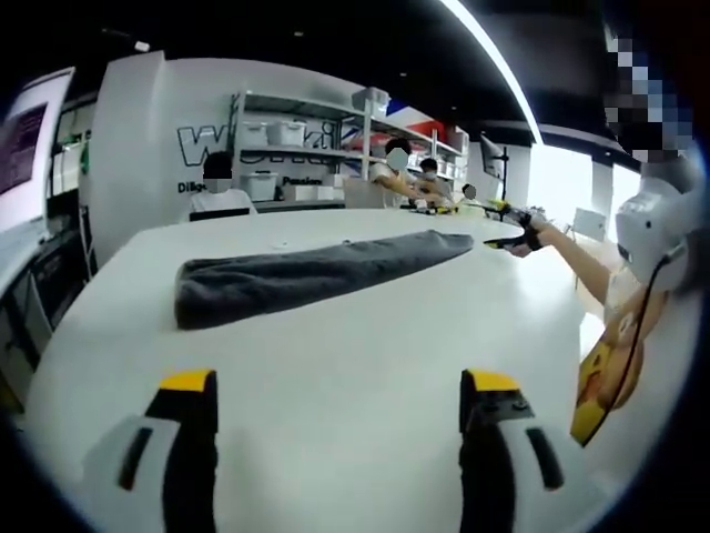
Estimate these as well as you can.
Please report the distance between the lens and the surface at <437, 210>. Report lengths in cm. roughly 146.5 cm
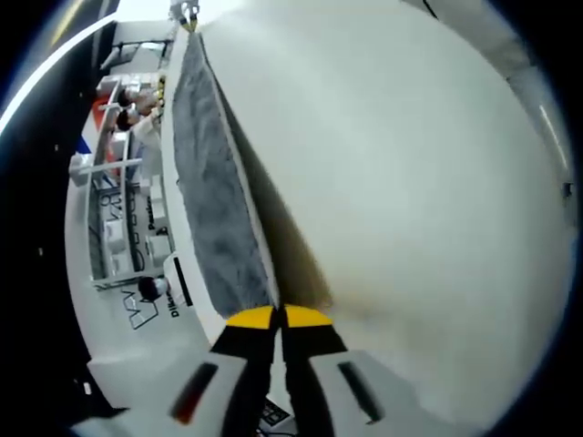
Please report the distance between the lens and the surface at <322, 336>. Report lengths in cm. roughly 7.9 cm
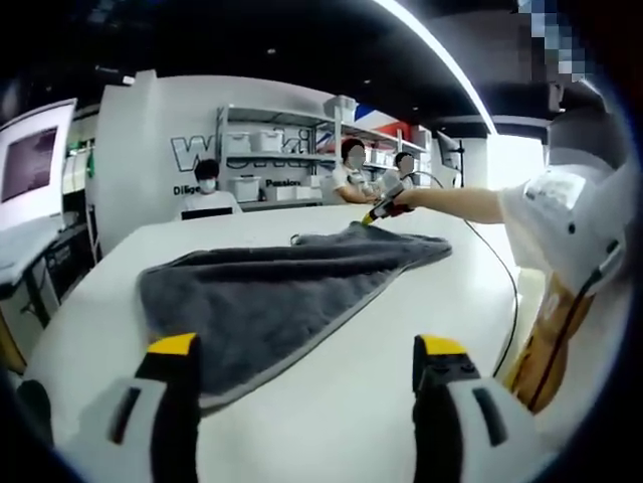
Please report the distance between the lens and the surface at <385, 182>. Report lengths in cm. roughly 59.2 cm
